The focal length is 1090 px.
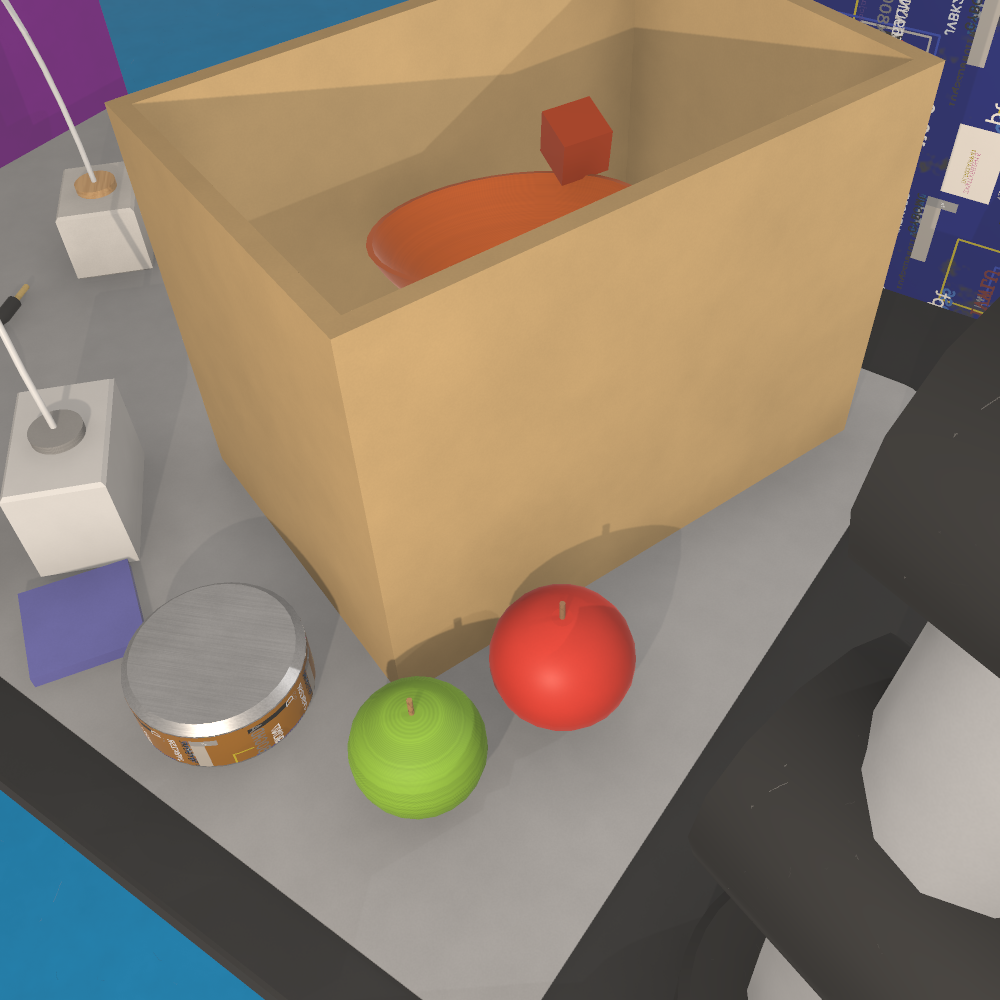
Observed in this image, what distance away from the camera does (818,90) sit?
1.693 feet

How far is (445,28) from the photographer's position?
0.534 m

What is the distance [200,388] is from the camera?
58.7cm

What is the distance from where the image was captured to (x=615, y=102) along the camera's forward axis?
0.631m

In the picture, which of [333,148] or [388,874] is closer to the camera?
[388,874]

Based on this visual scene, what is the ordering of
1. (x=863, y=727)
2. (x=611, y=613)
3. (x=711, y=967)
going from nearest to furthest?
(x=863, y=727) < (x=711, y=967) < (x=611, y=613)

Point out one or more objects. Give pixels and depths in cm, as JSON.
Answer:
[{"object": "can", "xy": [219, 674], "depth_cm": 49.0}, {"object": "block", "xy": [575, 140], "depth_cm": 53.9}]

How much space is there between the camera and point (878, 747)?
266mm

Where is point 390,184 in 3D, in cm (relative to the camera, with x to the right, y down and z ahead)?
(-5.8, -16.6, 57.2)

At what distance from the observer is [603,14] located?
586mm

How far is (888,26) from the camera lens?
2.545ft

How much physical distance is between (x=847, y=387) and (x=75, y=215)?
50.3cm

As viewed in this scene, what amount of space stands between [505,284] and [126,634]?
0.282 meters

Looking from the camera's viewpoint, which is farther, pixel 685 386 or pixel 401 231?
pixel 401 231

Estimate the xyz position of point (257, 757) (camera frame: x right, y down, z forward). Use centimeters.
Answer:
(-11.2, 11.9, 50.0)

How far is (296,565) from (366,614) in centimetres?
9.0

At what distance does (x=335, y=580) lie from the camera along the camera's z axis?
0.523 metres

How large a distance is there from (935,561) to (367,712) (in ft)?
0.945
